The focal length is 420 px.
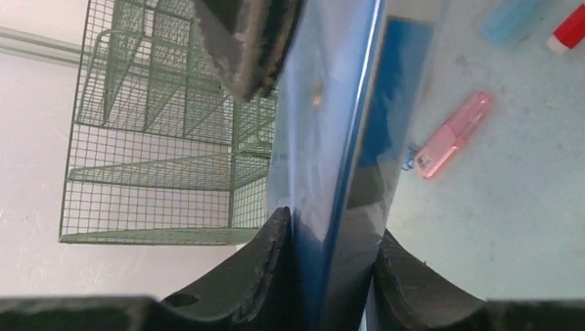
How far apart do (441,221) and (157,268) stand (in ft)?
1.745

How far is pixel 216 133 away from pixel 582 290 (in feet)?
2.353

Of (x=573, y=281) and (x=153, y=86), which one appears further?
(x=153, y=86)

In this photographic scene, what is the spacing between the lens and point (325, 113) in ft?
0.297

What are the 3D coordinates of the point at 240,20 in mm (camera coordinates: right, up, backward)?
(-8, 22, -64)

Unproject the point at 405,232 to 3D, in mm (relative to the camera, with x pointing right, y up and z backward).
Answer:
(103, -61, -371)

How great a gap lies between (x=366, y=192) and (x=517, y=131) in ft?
0.796

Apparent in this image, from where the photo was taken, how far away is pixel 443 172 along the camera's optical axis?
339 millimetres

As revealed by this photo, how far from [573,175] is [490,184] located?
2.38 inches

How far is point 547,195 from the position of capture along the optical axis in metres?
0.259

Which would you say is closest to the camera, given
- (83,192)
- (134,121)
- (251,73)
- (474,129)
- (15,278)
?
(251,73)

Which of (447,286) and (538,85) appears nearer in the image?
(447,286)

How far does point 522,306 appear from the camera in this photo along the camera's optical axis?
0.032 m

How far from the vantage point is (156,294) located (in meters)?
0.700

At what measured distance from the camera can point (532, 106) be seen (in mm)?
275

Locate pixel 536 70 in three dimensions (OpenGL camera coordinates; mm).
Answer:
(169, 66, -275)

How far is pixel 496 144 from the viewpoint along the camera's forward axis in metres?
0.297

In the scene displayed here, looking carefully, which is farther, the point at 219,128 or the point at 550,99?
the point at 219,128

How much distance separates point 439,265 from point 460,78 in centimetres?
15.4

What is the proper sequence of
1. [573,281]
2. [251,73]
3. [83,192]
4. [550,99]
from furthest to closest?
[83,192], [550,99], [573,281], [251,73]

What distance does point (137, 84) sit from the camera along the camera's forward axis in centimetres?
86.0

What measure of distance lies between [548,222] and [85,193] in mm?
690

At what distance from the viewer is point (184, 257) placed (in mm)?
750
